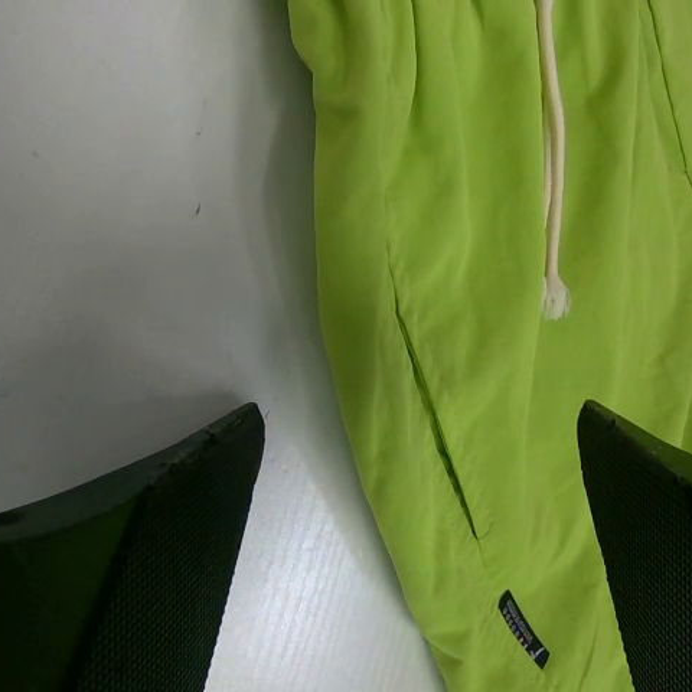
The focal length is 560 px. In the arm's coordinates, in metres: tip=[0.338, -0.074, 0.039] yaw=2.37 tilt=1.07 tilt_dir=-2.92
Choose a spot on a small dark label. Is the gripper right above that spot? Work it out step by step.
Small dark label: pixel (525, 630)
Where the gripper would land: (416, 414)
Gap right in the image ≈ 0.038 m
Gap up in the image ≈ -0.072 m
Image right, in the arm's axes = (cos(yaw), sin(yaw)) = (cos(2.37), sin(2.37)) = (-0.717, 0.697)
Image up, in the arm's axes = (-sin(yaw), cos(yaw)) = (-0.697, -0.717)
Move = gap right × image right + gap up × image up = 0.038 × (-0.717, 0.697) + (-0.072) × (-0.697, -0.717) = (0.023, 0.078) m
New position = tip + move = (0.338, -0.074) + (0.023, 0.078) = (0.361, 0.004) m
Length of the move = √(0.023² + 0.078²) = 0.081 m
Lined up (within 0.02 m)? 0.081 ≥ 0.02, so no
